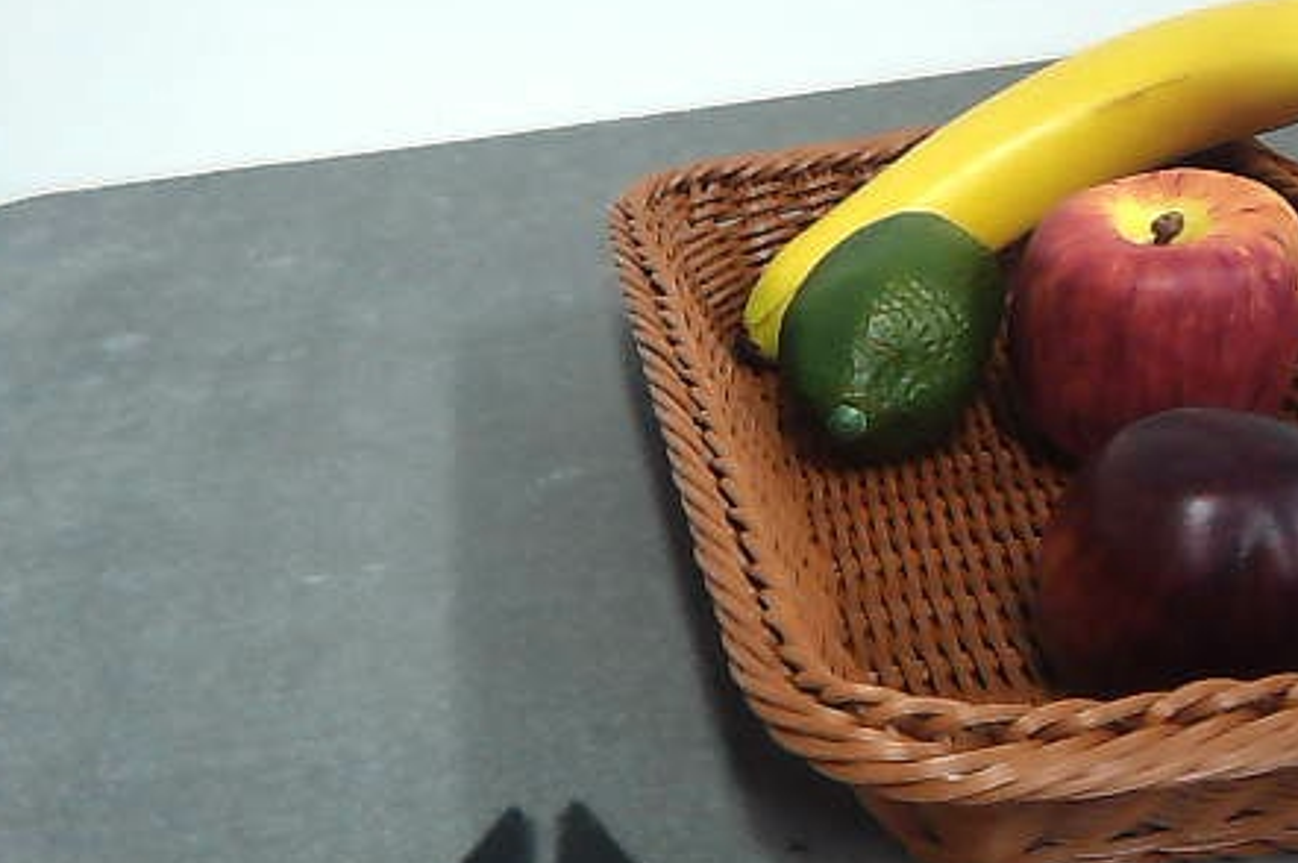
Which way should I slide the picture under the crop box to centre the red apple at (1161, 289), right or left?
left
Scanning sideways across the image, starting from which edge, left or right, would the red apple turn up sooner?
right
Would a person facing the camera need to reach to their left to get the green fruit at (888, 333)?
yes
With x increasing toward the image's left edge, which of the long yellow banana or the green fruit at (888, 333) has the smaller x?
the long yellow banana
